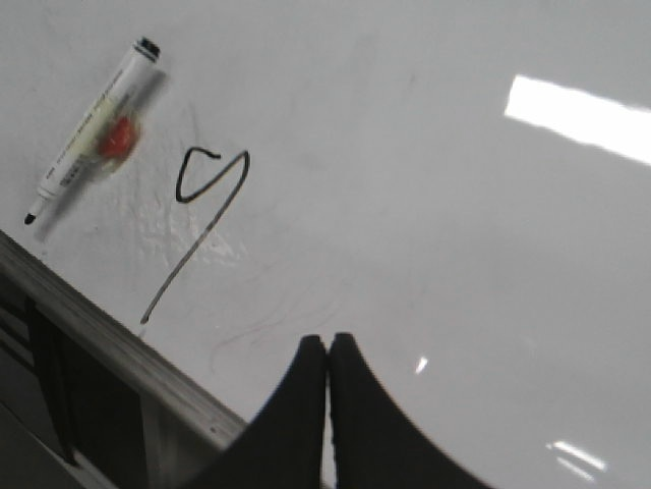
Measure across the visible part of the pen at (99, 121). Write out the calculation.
True size ≈ 14.0 cm
Edges: (30, 224), (153, 44)
Size in the image = sqrt((153 - 30)^2 + (224 - 44)^2) = 218 px
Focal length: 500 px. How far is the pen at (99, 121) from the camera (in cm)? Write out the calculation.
Depth = focal length * true size / size in the image = 500 * 14.0 / 218 = 32.1 cm
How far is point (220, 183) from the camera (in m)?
0.30
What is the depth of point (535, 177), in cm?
24.3
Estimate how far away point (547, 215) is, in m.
0.24
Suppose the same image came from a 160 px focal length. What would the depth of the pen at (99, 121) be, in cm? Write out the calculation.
Depth = focal length * true size / size in the image = 160 * 14.0 / 218 = 10.3 cm
